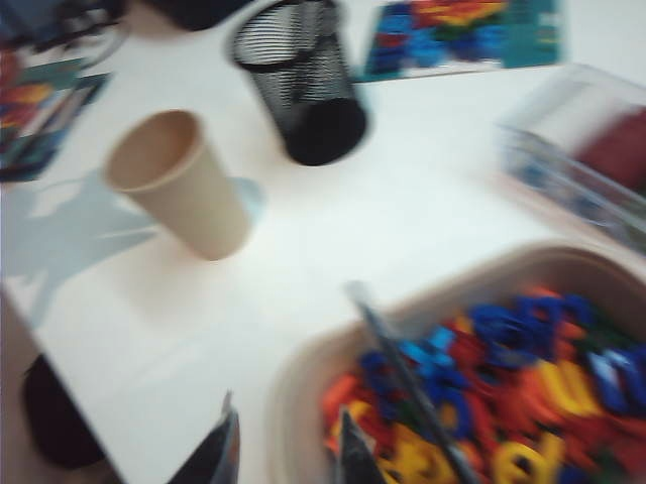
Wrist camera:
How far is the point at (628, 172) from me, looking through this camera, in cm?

25.5 cm.

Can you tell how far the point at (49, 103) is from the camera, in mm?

529 mm.

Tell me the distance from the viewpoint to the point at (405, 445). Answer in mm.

218 mm.

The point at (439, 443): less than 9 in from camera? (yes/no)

Yes.

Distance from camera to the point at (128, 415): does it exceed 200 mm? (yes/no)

Yes.

